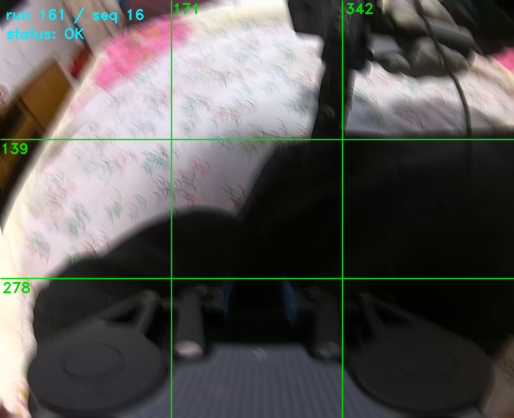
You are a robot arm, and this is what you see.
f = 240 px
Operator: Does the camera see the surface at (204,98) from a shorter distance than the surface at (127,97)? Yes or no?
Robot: yes
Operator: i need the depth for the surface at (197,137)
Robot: 238 millimeters
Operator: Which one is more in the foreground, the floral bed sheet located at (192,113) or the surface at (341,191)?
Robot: the surface at (341,191)
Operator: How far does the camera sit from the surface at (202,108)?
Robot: 268 millimeters
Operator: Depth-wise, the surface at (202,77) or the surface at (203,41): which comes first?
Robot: the surface at (202,77)
